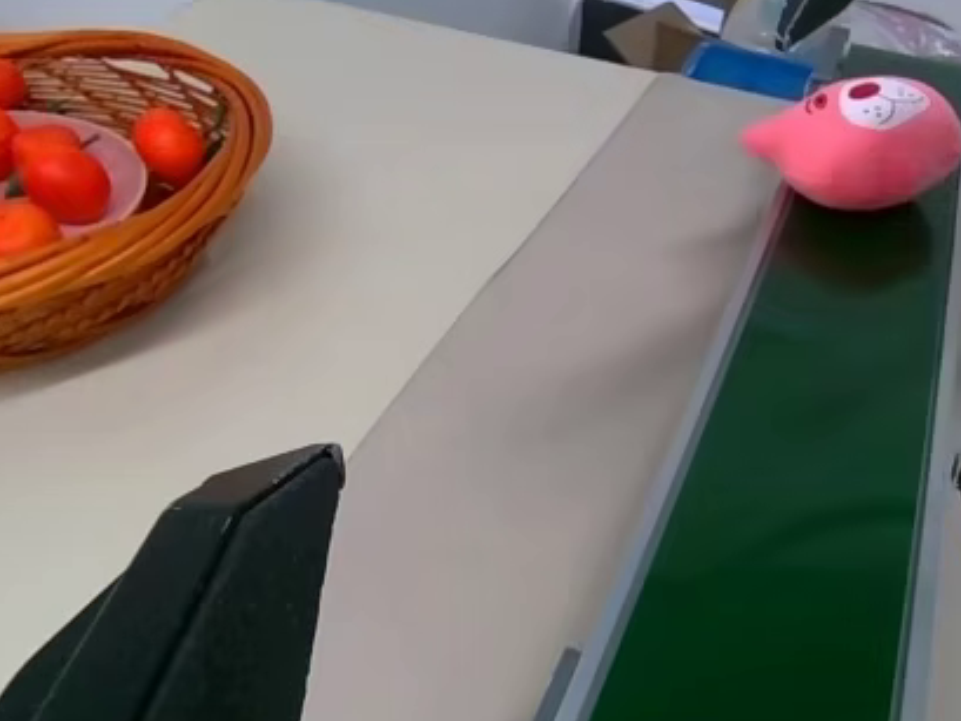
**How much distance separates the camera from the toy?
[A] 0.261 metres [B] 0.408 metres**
B

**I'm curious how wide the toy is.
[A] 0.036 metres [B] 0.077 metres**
B

